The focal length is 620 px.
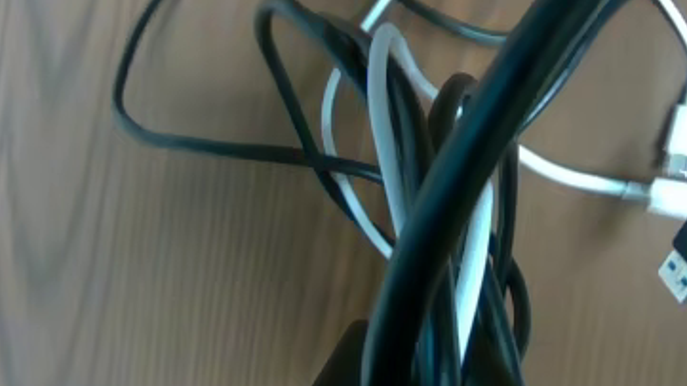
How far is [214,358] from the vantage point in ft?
1.030

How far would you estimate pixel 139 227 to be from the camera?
13.07 inches

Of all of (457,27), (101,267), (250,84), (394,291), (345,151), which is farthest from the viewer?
(101,267)

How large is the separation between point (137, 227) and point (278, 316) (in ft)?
0.308

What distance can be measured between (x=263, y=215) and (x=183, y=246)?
51mm

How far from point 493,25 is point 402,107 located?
0.517 ft

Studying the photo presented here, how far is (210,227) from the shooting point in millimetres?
308

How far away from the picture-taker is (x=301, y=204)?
28.1 centimetres

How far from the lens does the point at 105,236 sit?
1.130 ft

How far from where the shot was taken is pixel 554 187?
0.735ft

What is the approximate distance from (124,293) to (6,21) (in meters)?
0.174

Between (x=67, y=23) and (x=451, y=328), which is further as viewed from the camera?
(x=67, y=23)

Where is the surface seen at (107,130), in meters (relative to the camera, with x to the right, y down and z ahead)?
(-0.122, -0.034, 0.338)

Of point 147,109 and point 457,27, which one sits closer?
point 457,27

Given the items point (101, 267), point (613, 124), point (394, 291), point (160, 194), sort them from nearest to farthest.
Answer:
point (394, 291), point (613, 124), point (160, 194), point (101, 267)

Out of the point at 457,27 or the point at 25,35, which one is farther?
the point at 25,35

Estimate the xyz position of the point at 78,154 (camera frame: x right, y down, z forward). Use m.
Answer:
(-0.141, -0.021, 0.351)

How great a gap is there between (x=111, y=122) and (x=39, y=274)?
10.2 cm

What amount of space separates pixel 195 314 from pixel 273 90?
0.118 m

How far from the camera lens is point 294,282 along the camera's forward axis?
28.7 cm

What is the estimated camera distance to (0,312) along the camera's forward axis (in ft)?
1.289

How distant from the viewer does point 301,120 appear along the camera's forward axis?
27.8 cm

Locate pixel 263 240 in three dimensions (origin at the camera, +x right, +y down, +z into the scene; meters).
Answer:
(-0.035, 0.021, 0.293)
